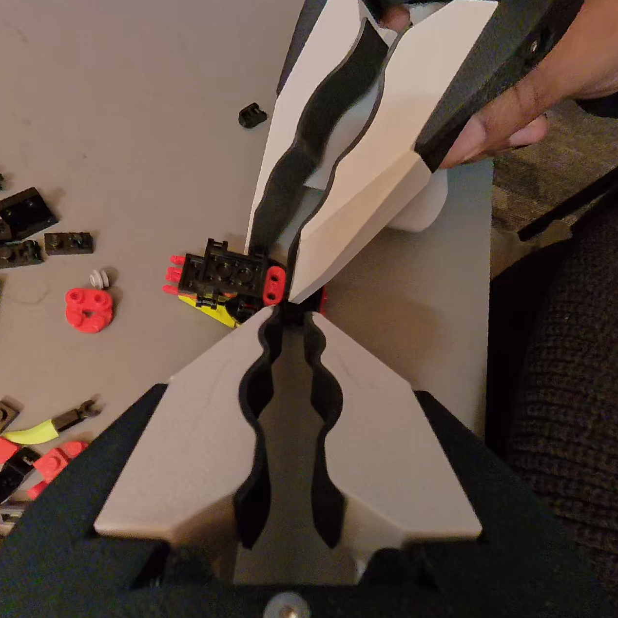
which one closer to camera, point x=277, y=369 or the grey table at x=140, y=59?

point x=277, y=369

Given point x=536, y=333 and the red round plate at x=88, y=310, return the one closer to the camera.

the red round plate at x=88, y=310

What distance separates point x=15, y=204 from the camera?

roughly 14.6 centimetres

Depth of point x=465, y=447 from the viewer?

roughly 7.8 centimetres

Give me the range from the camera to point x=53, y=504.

roughly 6.3 centimetres

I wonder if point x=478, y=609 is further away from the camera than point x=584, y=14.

no

